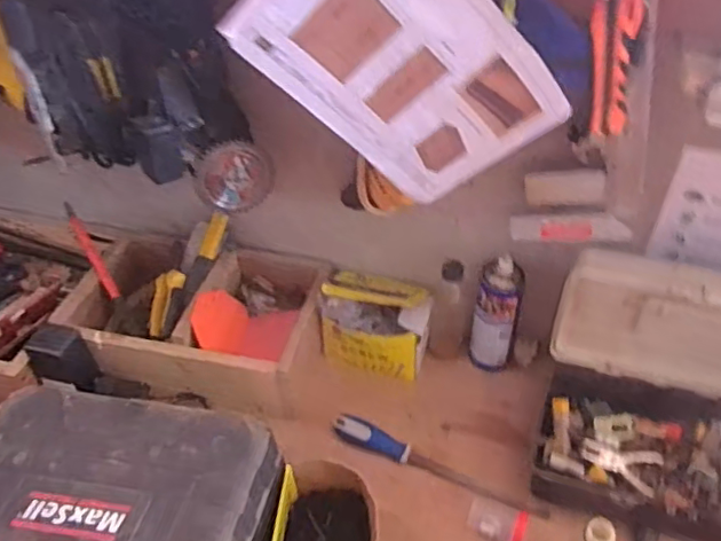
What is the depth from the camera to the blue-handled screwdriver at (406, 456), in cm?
87.3
